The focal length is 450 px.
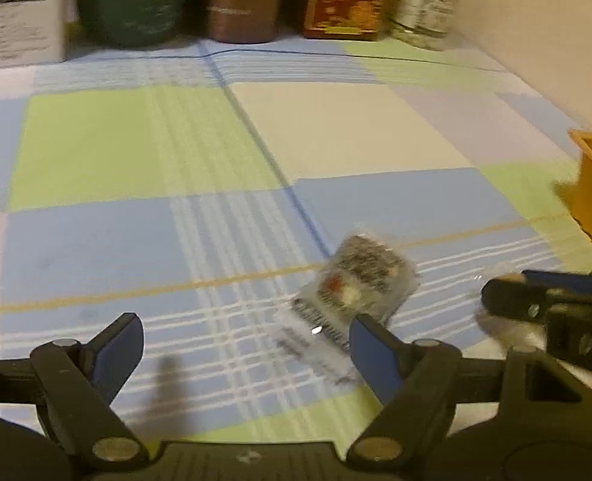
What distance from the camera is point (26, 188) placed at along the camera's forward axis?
9.29 inches

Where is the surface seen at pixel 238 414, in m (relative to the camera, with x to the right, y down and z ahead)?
(-0.022, 0.072, 0.175)

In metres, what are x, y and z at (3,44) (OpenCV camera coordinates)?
(-0.267, -0.180, 0.320)

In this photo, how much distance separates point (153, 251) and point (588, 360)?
20.8 centimetres

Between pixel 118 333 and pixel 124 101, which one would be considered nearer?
pixel 118 333

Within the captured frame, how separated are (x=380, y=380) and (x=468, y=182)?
262 millimetres

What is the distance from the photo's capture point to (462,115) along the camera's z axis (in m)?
0.432

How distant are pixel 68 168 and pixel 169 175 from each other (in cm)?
6.8

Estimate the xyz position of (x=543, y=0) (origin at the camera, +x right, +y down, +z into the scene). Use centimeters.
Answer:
(37.0, -33.5, 50.9)

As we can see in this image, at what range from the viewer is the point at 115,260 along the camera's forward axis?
217mm

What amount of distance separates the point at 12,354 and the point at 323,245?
0.575 ft

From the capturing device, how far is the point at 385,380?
4.56 inches

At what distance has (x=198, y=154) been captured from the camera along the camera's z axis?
299mm

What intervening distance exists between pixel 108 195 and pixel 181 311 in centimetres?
9.5

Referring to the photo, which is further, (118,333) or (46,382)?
(118,333)

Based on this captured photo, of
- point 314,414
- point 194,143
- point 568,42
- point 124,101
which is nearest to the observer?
point 314,414

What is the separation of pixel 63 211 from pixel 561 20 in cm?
64.5

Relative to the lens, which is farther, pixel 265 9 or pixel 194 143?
pixel 265 9

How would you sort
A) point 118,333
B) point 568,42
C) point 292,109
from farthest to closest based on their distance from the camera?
point 568,42 > point 292,109 > point 118,333

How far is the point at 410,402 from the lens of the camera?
0.078 meters

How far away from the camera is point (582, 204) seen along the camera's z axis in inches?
12.66

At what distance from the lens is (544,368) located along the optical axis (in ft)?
0.275

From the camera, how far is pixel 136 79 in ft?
1.182
